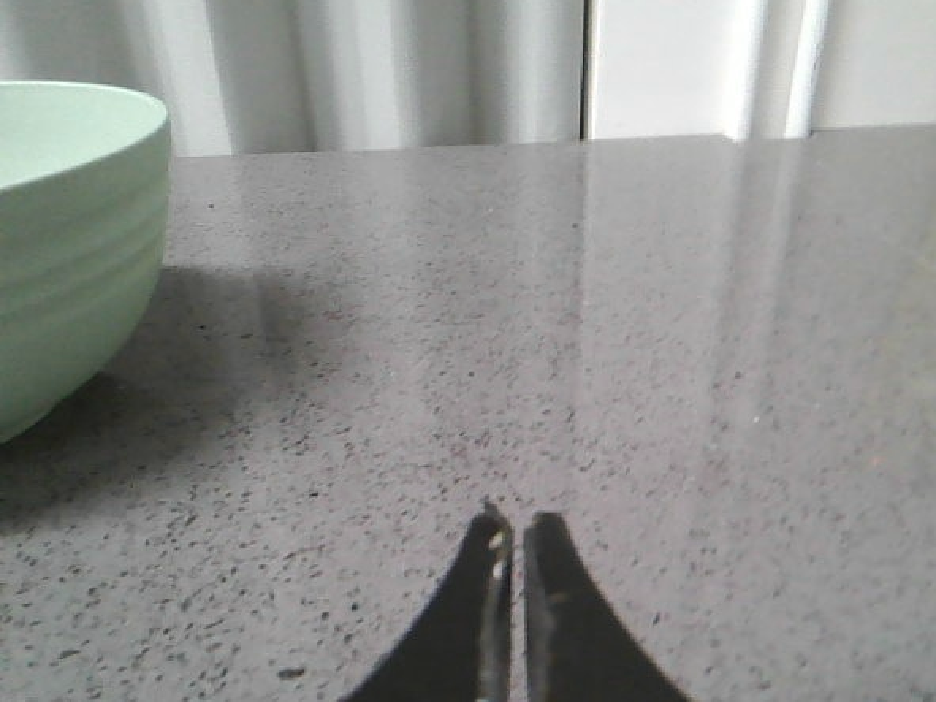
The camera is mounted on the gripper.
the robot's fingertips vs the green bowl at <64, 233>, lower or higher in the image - Lower.
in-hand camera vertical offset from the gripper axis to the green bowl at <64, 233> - Up by 2.8 cm.
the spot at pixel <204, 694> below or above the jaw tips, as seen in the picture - Below.
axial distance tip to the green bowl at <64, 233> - 11.4 cm.
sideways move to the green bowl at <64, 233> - Left by 12.1 cm.
